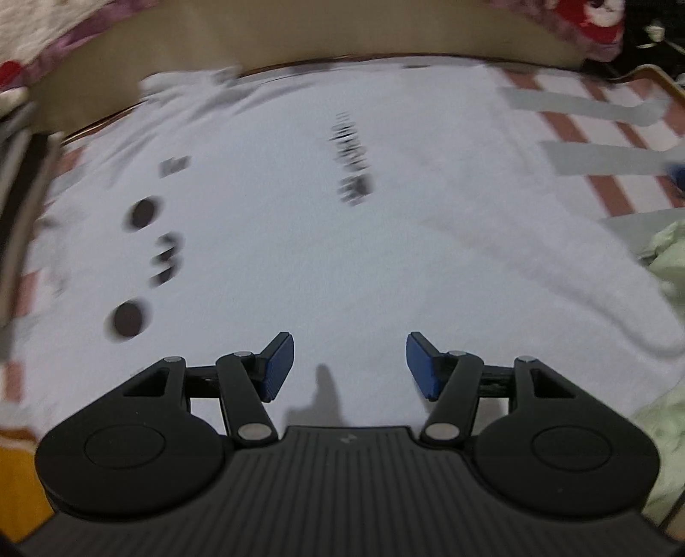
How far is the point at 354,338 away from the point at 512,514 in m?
0.20

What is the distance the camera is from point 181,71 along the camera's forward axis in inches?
16.01

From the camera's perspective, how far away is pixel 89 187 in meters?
0.34

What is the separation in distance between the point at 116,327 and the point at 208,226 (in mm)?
135

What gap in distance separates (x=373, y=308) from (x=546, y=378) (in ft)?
0.56

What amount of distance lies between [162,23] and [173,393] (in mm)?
532

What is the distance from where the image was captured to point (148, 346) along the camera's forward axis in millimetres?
235

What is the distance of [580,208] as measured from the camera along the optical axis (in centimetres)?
28.7

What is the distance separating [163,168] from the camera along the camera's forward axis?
1.089 ft

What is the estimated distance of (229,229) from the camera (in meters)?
0.28

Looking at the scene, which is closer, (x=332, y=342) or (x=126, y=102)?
(x=332, y=342)

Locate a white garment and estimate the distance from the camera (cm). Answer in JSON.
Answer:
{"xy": [299, 239], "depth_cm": 27.7}

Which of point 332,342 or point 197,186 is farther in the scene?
point 197,186

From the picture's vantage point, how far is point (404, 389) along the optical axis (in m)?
0.21

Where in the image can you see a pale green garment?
(668, 257)

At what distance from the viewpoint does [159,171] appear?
330 millimetres

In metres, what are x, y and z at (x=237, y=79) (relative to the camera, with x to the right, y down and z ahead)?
(-0.173, -0.306, 0.431)

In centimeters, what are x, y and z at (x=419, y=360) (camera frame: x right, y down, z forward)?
(2.9, 3.5, 11.8)

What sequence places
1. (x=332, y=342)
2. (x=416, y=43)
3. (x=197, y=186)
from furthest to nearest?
1. (x=416, y=43)
2. (x=197, y=186)
3. (x=332, y=342)
